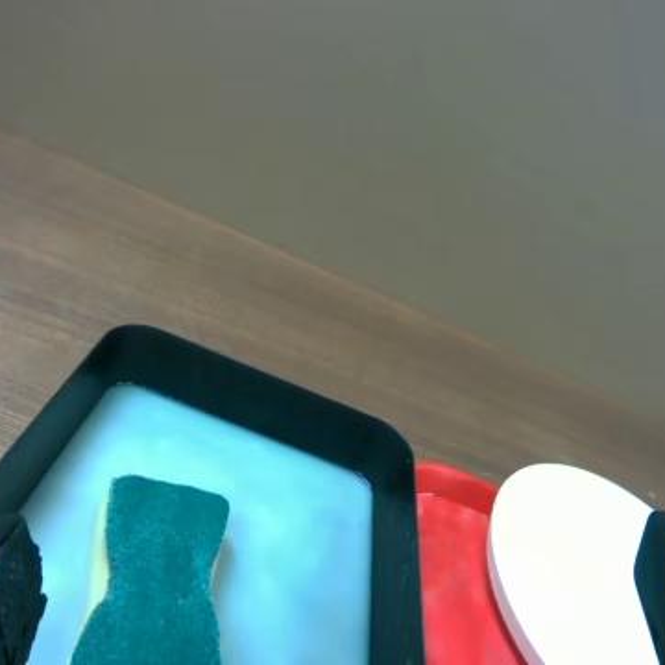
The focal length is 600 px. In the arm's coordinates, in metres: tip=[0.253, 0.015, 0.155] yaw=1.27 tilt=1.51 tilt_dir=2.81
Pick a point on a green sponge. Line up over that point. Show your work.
Green sponge: at (150, 625)
Spot straight below the gripper: below the picture
Error right in the picture ≈ -0.010 m
Error up in the picture ≈ 0.071 m
Picture right, in the arm's axes = (cos(yaw), sin(yaw)) = (cos(1.27), sin(1.27)) = (0.296, 0.955)
Picture up, in the arm's axes = (-sin(yaw), cos(yaw)) = (-0.955, 0.296)
Move = error right · picture right + error up · picture up = -0.010 · (0.296, 0.955) + 0.071 · (-0.955, 0.296) = (-0.071, 0.011) m
Target = tip + move = (0.253, 0.015) + (-0.071, 0.011) = (0.182, 0.026) m
Length of the move = √((-0.071)² + 0.011²) = 0.072 m
Already lined up (within 0.02 m)? 0.072 ≥ 0.02, so no
